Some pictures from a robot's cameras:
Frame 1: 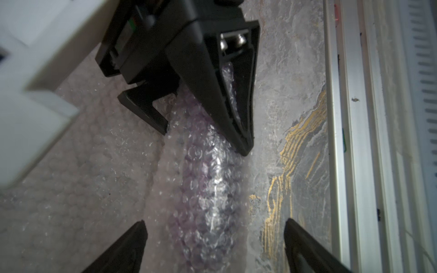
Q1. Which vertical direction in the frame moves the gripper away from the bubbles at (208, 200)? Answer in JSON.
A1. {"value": "down"}

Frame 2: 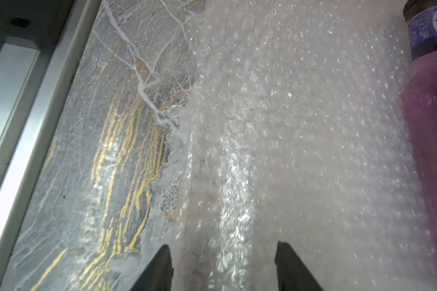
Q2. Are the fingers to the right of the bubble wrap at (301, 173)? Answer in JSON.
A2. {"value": false}

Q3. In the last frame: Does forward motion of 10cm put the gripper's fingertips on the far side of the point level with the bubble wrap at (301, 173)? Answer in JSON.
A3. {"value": true}

